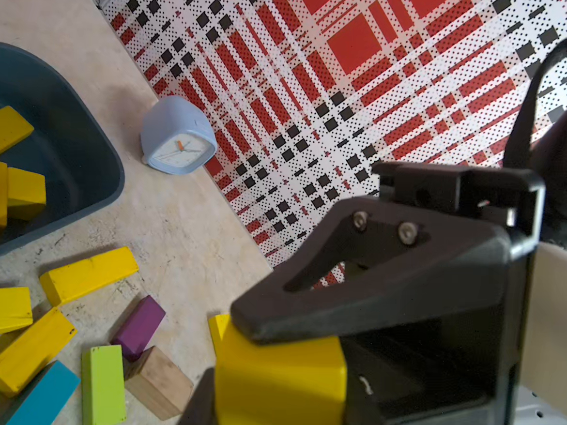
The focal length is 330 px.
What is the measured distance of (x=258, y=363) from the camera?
0.077 m

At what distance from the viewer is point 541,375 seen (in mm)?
113

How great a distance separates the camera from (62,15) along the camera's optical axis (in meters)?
0.468

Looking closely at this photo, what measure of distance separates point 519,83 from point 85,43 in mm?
686

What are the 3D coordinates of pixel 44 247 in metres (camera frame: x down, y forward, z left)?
(0.031, 0.304, 0.225)

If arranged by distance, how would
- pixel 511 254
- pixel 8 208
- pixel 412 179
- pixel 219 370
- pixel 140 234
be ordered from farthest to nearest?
pixel 140 234, pixel 8 208, pixel 412 179, pixel 511 254, pixel 219 370

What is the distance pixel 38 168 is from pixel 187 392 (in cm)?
26.2

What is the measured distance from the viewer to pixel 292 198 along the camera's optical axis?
0.690 metres

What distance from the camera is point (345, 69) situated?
58.8 centimetres

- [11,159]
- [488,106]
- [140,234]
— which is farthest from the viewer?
[488,106]

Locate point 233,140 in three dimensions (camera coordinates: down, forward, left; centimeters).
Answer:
(-14.2, 67.6, 10.5)

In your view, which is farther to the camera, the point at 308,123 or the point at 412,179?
the point at 308,123

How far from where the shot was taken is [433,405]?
0.108m

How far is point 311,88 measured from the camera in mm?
611

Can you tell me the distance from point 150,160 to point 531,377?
0.457m

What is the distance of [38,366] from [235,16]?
0.580 m

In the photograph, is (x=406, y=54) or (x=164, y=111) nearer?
(x=164, y=111)

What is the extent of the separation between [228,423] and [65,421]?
26.6cm

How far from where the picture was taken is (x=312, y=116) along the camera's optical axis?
628 millimetres

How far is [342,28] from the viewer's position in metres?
0.566

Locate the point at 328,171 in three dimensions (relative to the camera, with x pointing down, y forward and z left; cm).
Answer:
(-7.8, 65.6, -9.1)

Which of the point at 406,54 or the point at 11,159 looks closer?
the point at 11,159

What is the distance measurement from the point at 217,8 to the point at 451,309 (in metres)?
0.657
